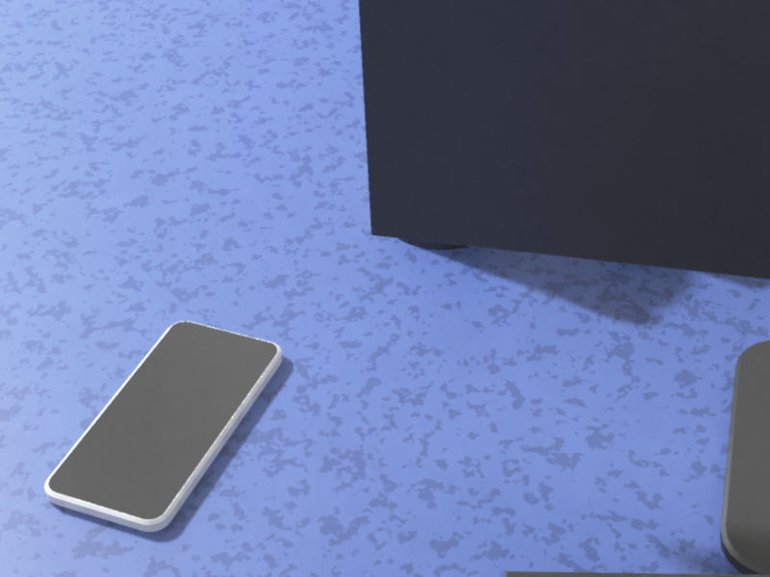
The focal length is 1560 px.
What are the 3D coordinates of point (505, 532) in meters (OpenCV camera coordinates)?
(0.059, 0.119, 0.760)

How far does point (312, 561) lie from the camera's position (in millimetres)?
750

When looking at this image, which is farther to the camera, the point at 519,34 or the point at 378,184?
the point at 378,184

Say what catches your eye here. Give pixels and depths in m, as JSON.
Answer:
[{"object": "phone", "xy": [164, 426], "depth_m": 0.815}]

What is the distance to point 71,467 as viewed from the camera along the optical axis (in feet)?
2.604

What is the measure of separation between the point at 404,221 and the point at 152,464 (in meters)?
0.183

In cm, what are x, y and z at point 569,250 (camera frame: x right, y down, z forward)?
(8.7, -1.8, 73.3)

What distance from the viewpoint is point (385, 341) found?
873mm

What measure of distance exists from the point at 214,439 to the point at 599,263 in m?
0.260

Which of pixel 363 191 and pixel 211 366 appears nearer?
pixel 211 366

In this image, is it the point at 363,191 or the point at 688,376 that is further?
the point at 363,191

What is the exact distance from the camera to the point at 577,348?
0.863m

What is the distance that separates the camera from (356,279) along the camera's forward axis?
91.8 centimetres

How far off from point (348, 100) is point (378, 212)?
34.1 cm

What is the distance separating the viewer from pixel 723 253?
28.11 inches

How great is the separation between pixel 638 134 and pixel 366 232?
298 mm

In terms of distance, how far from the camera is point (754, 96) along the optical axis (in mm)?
660

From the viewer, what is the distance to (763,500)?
0.756m
